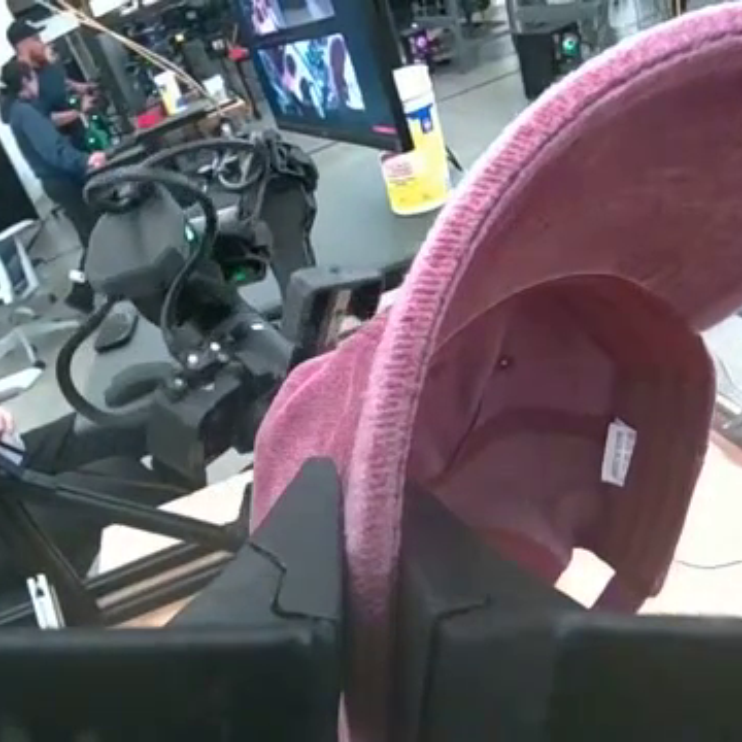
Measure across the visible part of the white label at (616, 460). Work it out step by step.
Physical size ≈ 1.6 cm
Edge pixels: (613, 485), (623, 424)
Apparent size = sqrt((623 - 613)^2 + (485 - 424)^2) = 62 px
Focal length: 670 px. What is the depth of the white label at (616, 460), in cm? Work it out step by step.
Distance = focal length * physical size / apparent size = 670 * 1.6 / 62 = 17.3 cm
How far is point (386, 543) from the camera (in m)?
0.079
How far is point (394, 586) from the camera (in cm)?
7.7
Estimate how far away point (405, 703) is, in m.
0.075
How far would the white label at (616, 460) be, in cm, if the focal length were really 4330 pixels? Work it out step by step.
Distance = focal length * physical size / apparent size = 4330 * 1.6 / 62 = 111.7 cm
